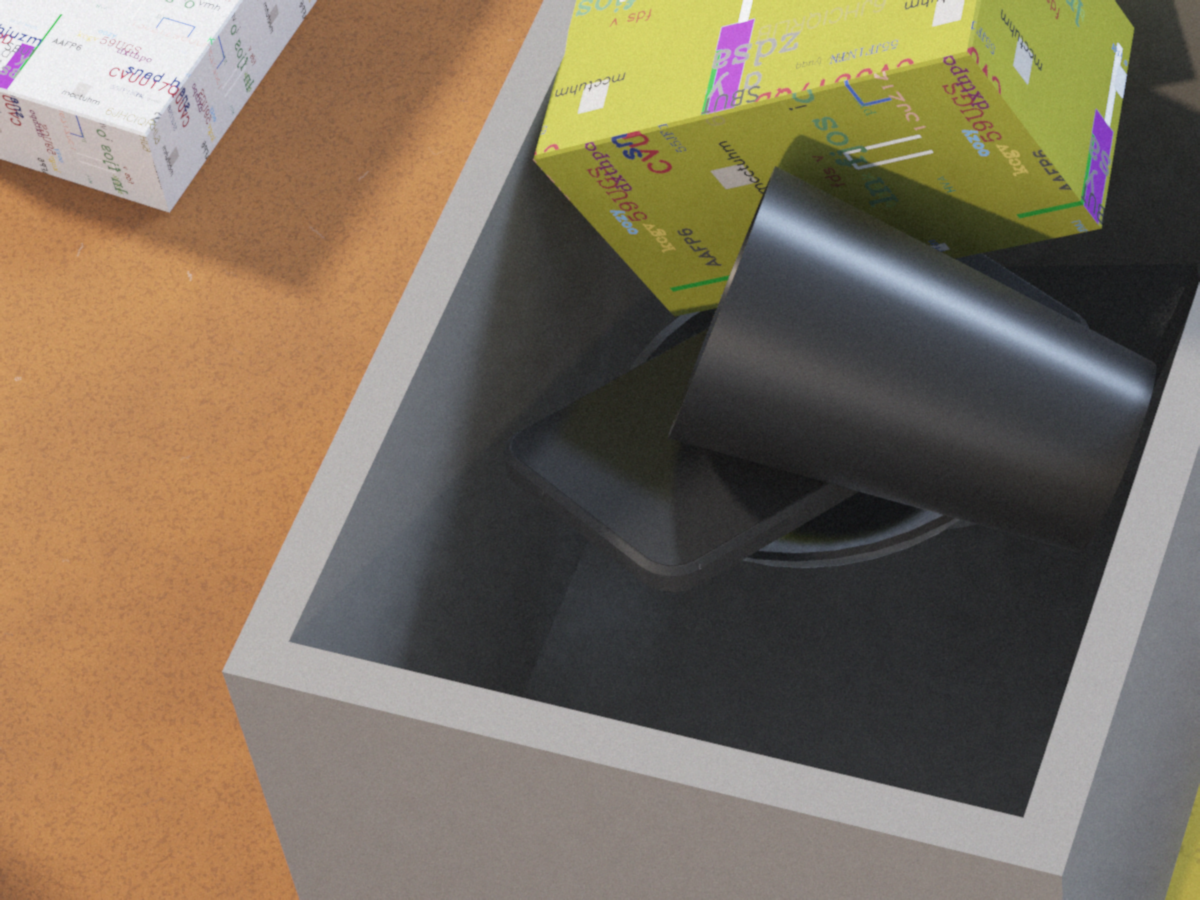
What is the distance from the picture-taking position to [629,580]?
108.3 centimetres

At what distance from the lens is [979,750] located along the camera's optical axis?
1036 mm

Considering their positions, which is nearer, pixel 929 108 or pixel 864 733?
pixel 929 108

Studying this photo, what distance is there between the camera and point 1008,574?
3.512 ft

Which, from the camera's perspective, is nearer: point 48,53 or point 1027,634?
point 1027,634

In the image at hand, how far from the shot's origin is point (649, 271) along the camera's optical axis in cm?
99.4

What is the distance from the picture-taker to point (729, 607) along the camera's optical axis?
1.074 metres

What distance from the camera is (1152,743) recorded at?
3.000ft

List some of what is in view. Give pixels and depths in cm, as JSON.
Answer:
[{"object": "cup", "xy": [910, 376], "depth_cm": 89.5}]

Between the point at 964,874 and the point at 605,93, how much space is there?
23.9 cm

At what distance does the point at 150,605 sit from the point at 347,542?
0.211 m

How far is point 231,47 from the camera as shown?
119.6cm

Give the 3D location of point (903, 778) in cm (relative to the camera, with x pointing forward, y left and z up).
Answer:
(103.4, -8.3, -9.0)

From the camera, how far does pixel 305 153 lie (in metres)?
1.201

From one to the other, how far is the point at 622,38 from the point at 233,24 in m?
0.253

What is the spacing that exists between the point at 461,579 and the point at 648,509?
8.1 centimetres

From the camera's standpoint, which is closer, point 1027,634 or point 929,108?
point 929,108

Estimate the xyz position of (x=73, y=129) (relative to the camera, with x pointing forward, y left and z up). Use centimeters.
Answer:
(117.8, 16.4, 10.0)
